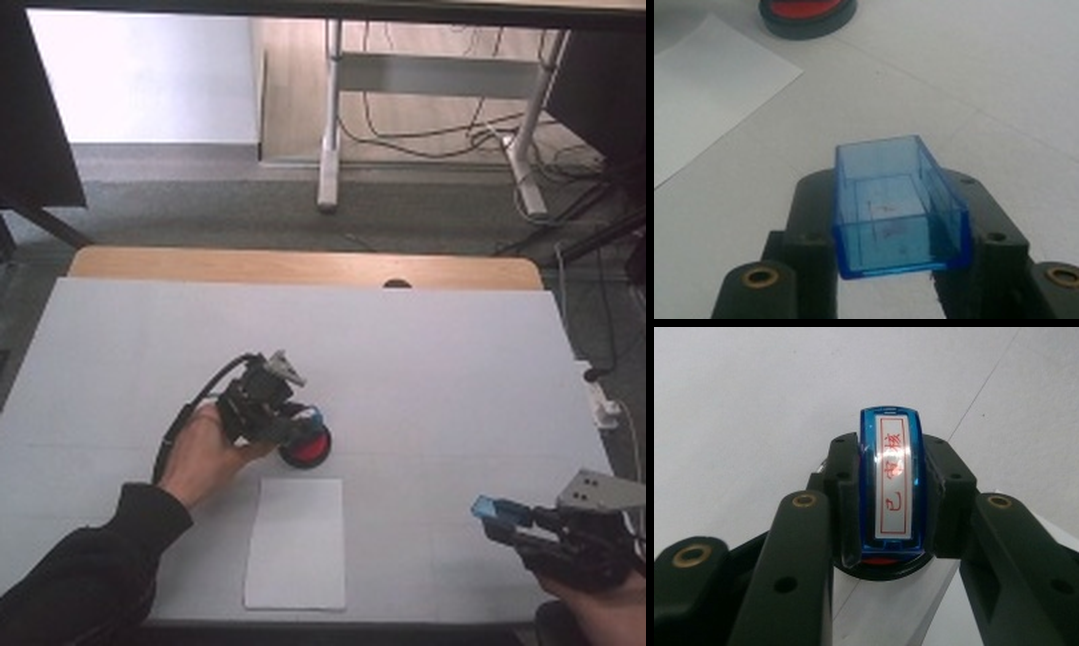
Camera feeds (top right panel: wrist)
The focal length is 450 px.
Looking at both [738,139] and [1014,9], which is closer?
[738,139]

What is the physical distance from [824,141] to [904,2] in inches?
5.16

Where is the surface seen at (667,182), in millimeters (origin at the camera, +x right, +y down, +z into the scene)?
(-109, 13, 238)

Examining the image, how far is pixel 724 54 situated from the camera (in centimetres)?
30.3

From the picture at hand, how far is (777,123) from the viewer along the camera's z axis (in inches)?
10.11

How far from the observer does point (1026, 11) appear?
0.968 ft

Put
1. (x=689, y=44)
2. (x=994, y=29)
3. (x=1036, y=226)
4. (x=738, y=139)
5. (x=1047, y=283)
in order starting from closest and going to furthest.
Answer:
(x=1047, y=283) → (x=1036, y=226) → (x=738, y=139) → (x=994, y=29) → (x=689, y=44)

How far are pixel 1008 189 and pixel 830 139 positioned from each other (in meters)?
0.096

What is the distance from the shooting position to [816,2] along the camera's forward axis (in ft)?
1.000

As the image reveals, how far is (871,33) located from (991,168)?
130mm

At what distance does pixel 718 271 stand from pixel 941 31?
19.9cm

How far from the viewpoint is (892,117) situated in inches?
9.84

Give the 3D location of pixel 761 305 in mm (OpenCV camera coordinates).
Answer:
(-15, 21, 63)

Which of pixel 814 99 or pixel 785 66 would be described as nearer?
pixel 814 99

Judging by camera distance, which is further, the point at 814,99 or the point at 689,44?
the point at 689,44

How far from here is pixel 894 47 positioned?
28.7 cm

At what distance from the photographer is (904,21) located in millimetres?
303

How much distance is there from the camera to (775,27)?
30.6cm

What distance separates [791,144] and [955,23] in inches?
5.36

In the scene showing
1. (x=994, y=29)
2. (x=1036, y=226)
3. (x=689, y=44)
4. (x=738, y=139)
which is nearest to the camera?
(x=1036, y=226)

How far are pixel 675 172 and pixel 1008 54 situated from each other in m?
0.205

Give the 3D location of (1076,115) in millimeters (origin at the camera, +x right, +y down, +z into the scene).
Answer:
(109, -23, 237)

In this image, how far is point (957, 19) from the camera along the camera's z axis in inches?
11.74
